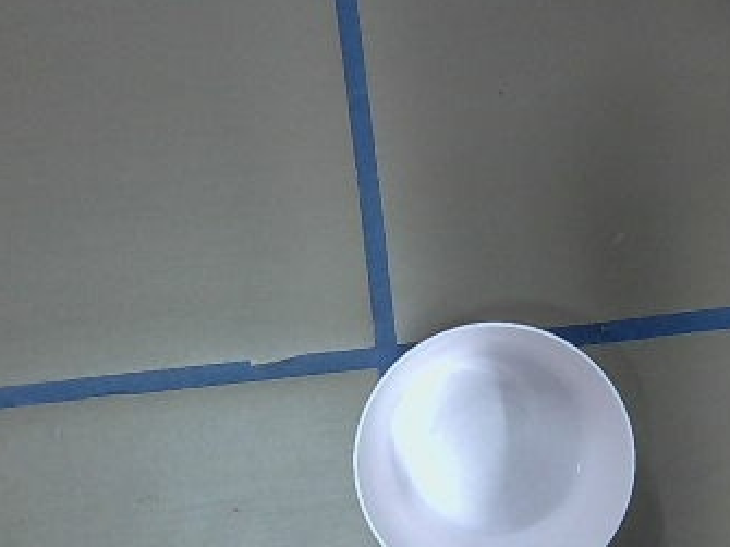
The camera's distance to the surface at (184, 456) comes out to 0.479 m.
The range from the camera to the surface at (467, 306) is 0.464 m.
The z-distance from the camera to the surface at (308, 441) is 0.473 m.
